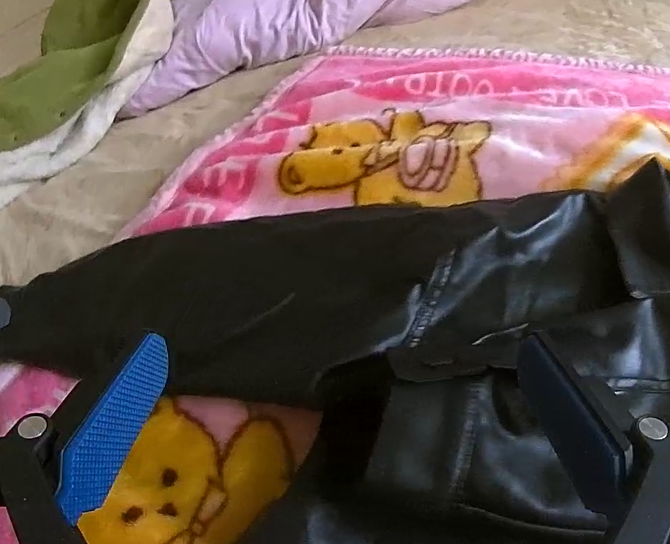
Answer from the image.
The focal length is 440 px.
Query: Could you work out the distance between the spot at pixel (x=437, y=390) and the spot at pixel (x=158, y=278) in cm?
Result: The Euclidean distance from the spot at pixel (x=437, y=390) to the spot at pixel (x=158, y=278) measures 23.6 centimeters.
Query: Find the difference in distance from the camera, the spot at pixel (x=302, y=78) versus the spot at pixel (x=223, y=293). Give it in cm.
Result: In this image, the spot at pixel (x=302, y=78) is behind the spot at pixel (x=223, y=293) by roughly 30.2 centimeters.
Query: Give me the depth of the spot at pixel (x=158, y=278). Give it in cm.
Result: Measured from the camera, the spot at pixel (x=158, y=278) is 33.0 centimeters away.
Query: So how far away from us is the spot at pixel (x=437, y=390) in this picture in cm?
Result: The distance from the camera to the spot at pixel (x=437, y=390) is 20.0 centimeters.
Query: how far away is the spot at pixel (x=517, y=323) from the camera in this shot
Give it in cm.
Result: From the viewpoint of this photo, the spot at pixel (x=517, y=323) is 25.3 centimeters away.
